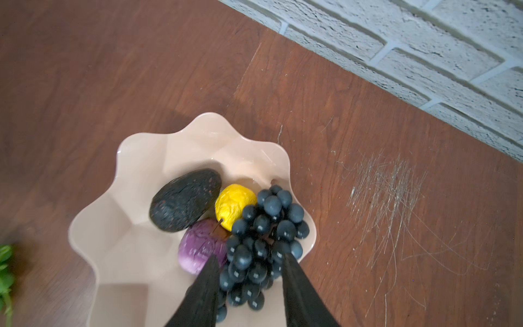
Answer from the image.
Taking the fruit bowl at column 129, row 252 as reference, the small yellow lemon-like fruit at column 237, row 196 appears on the right side in the photo.
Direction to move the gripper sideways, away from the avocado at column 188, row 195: right.
